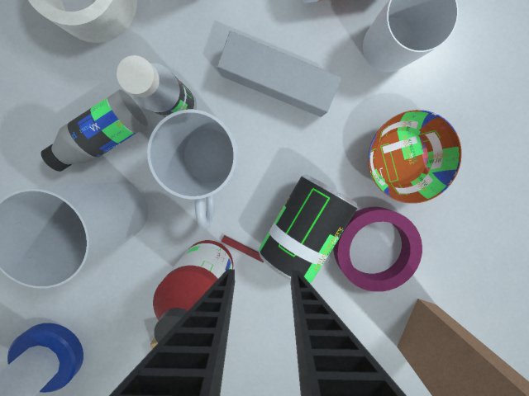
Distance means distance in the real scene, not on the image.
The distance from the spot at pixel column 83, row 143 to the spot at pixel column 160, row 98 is 0.13 meters.
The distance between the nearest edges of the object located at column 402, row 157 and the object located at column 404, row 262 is 0.02 meters.
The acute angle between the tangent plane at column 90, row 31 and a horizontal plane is 90 deg.
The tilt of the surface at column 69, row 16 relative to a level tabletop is 0 deg.
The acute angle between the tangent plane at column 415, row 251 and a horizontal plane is 0 deg.
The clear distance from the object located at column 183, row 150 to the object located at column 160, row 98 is 0.01 meters.
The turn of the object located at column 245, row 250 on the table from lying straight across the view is 28 deg.
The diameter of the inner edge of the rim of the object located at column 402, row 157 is 0.10 meters.
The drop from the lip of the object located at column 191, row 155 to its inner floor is 0.10 meters.
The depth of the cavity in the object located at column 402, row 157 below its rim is 0.04 meters.
